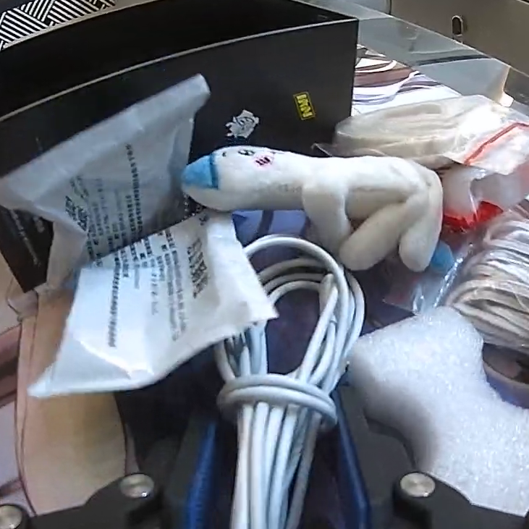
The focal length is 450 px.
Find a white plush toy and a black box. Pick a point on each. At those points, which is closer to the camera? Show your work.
White plush toy: at (391, 198), depth ≈ 13.8 cm
Black box: at (275, 58), depth ≈ 17.0 cm
Compare the depths: 13.8 < 17.0
Closer: white plush toy
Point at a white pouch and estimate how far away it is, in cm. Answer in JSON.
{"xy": [182, 290], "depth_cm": 13.0}
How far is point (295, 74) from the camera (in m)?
0.182
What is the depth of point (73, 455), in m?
0.122
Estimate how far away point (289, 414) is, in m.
0.098
